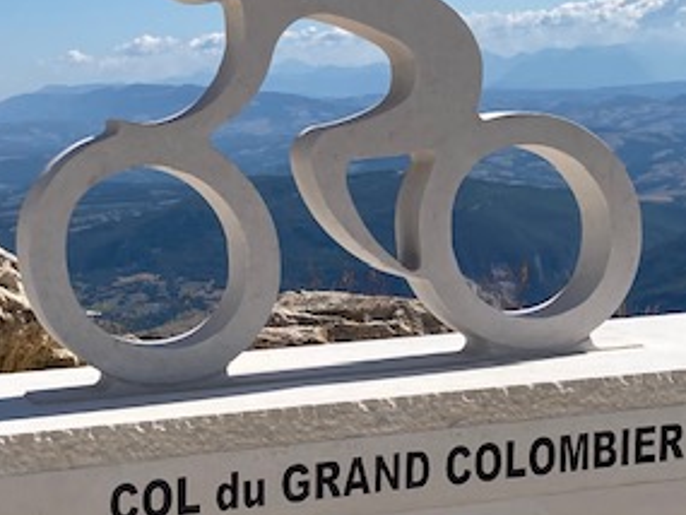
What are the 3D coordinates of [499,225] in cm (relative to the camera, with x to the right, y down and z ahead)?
(664, -136, 6313)

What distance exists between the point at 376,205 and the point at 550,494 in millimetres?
43420

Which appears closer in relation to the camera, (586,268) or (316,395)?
(316,395)

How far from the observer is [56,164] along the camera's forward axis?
20.7ft

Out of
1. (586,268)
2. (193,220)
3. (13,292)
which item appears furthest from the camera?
(193,220)

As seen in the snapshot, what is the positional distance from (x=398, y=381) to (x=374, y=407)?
43 cm

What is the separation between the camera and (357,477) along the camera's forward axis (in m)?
6.16

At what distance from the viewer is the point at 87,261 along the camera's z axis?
51853 mm

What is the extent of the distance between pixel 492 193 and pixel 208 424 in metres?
60.5

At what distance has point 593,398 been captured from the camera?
653cm

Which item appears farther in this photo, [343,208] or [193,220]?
[193,220]

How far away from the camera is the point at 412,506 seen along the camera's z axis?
6.25m

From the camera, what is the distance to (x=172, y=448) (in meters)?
5.88

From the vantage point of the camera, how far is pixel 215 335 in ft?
22.0

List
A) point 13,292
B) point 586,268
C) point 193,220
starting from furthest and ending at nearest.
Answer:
point 193,220 → point 13,292 → point 586,268

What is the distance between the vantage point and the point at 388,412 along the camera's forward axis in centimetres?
618

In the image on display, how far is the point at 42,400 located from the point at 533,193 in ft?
208

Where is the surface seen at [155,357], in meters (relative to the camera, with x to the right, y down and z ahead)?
(-0.84, 0.45, 6.57)

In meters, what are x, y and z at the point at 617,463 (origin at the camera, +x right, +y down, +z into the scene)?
(1.23, 0.92, 6.60)

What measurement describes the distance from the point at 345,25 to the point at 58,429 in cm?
234

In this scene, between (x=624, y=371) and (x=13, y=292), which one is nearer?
(x=624, y=371)

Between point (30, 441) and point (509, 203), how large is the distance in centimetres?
6117

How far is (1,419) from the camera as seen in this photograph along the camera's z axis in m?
5.98
